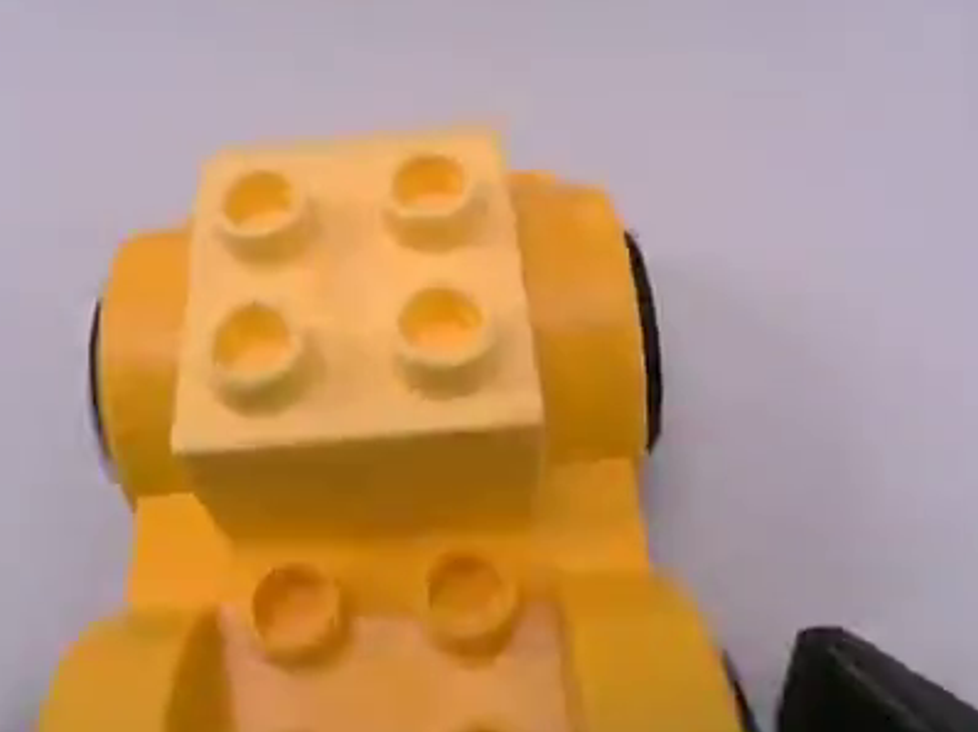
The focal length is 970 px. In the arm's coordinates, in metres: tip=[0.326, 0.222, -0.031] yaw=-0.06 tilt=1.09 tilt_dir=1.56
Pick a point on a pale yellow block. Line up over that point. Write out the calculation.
Pale yellow block: at (362, 288)
Spot straight below the gripper: (383, 691)
Error right in the image ≈ 0.001 m
Error up in the image ≈ 0.027 m
Image right, in the arm's axes = (cos(yaw), sin(yaw)) = (cos(-0.06), sin(-0.06)) = (0.998, -0.060)
Image up, in the arm's axes = (-sin(yaw), cos(yaw)) = (0.060, 0.998)
Move = error right × image right + error up × image up = 0.001 × (0.998, -0.060) + 0.027 × (0.060, 0.998) = (0.003, 0.027) m
Target = tip + move = (0.326, 0.222) + (0.003, 0.027) = (0.329, 0.249) m
Length of the move = √(0.003² + 0.027²) = 0.027 m
Lined up before the move (within 0.02 m)? 0.027 ≥ 0.02, so no
